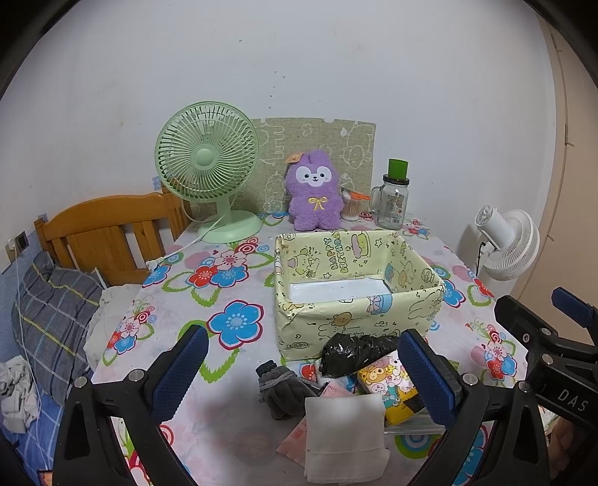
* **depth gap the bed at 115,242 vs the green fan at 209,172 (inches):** 9.8
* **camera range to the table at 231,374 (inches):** 9.7
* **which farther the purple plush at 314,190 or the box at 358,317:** purple plush
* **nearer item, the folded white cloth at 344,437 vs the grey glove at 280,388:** folded white cloth
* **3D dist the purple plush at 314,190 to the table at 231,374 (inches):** 17.5
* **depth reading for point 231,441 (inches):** 6.8
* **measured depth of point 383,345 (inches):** 9.1
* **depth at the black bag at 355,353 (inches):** 8.4
